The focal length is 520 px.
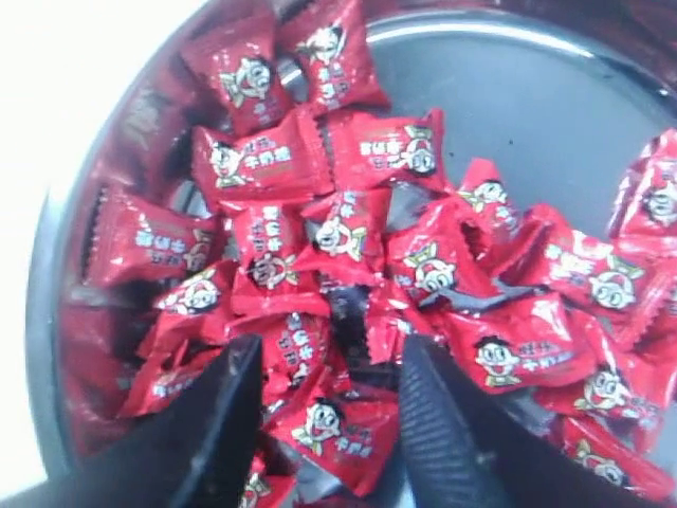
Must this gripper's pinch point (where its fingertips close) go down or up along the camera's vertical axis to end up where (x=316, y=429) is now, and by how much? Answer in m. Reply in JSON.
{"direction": "down", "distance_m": 0.028}

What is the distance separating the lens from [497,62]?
170 mm

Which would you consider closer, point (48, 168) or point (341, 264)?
point (341, 264)

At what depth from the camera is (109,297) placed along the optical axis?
0.509ft

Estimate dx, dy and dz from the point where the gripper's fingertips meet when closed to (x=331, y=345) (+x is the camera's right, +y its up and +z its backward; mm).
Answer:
(-1, -4, -44)

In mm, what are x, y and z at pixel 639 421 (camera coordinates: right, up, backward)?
(84, -53, -147)

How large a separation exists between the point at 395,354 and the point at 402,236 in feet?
0.116

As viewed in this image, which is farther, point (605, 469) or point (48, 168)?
point (48, 168)

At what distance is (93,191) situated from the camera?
14.7cm

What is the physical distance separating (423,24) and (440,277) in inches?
3.28

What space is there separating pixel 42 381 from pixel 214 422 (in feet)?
0.281

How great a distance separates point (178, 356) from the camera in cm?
15.6

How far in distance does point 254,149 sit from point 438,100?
0.062m

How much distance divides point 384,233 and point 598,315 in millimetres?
67

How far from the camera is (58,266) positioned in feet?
0.470

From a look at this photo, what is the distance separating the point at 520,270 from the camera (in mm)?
159

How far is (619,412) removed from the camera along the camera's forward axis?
0.479 feet

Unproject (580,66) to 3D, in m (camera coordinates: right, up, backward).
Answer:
(0.077, 0.052, -0.167)

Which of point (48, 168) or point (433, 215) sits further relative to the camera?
point (48, 168)

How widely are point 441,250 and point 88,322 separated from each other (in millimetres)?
104

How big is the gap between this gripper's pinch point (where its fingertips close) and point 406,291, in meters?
0.045

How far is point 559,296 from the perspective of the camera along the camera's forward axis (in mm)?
152

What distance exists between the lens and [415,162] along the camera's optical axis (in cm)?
16.2

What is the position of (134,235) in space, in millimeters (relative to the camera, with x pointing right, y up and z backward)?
(-59, -2, -153)

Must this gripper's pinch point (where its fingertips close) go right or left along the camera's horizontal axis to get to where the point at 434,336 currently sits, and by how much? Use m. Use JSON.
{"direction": "right", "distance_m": 0.029}
